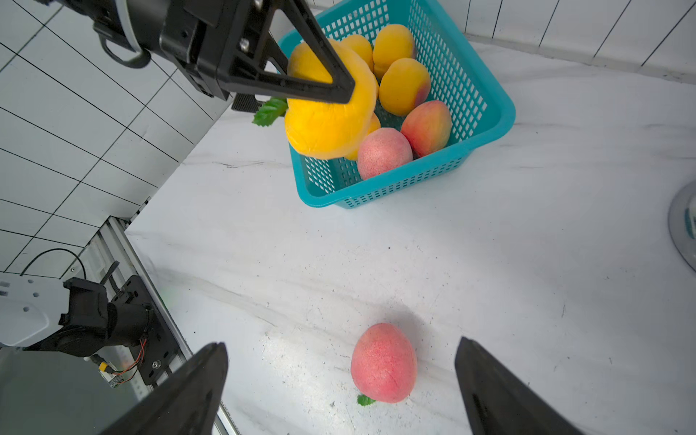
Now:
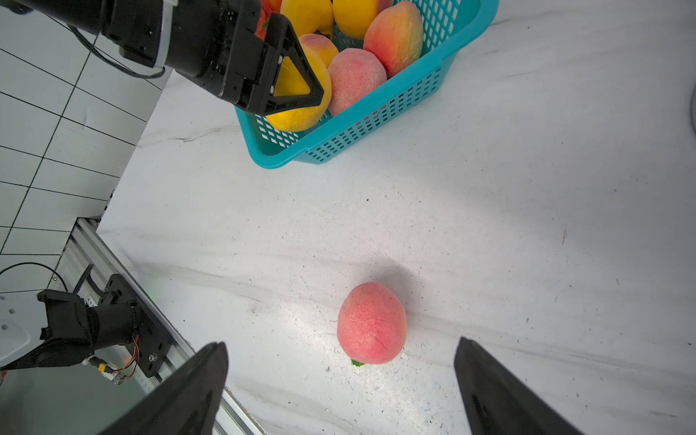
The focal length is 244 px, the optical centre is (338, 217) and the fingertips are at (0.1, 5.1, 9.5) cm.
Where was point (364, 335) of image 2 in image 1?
[380, 370]
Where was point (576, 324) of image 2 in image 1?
[573, 395]
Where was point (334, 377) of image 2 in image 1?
[337, 414]
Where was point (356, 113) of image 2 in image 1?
[391, 178]
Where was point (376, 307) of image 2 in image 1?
[392, 346]
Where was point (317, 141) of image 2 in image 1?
[357, 193]
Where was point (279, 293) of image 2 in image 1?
[294, 321]
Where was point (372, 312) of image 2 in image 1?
[389, 350]
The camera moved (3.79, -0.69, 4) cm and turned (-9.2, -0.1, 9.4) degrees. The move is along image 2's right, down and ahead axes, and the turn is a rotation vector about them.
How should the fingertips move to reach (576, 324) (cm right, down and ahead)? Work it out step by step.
Match in image 1: (573, 395)
Lens distortion: small, but non-square pixels can throw off triangulation
Depth by eye ≈ 22.7 cm
Right of the camera ≈ 22.2 cm
Down from the camera ≈ 9.3 cm
From the fingertips = (right, down, depth) - fingertips = (22.2, 9.3, 22.7) - (0.1, 5.1, 9.5) = (22.1, 4.2, 13.2) cm
Would the fingertips close on that exact spot? no
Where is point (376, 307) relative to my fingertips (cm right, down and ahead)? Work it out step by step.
Match in image 1: (392, 346)
Lens distortion: small
Without the rotation = (392, 346) rotated by (9.2, 0.1, -9.4) degrees = (405, 290)
Shift in x = 405 - 376 = 29 px
Pixels from centre = 405 - 338 = 67 px
Depth = (focal length * move right - pixels from centre * move ahead) / shift = (244 * 3.79 - 67 * 4) / 29 = (924.76 - 268) / 29 = 656.76 / 29 = 22.6 cm
Right of the camera ≈ 3.5 cm
Down from the camera ≈ 7.8 cm
From the fingertips = (right, down, depth) - fingertips = (3.5, 7.8, 22.6) - (0.1, 5.1, 9.5) = (3.4, 2.7, 13.1) cm
Would the fingertips close on that exact spot? no
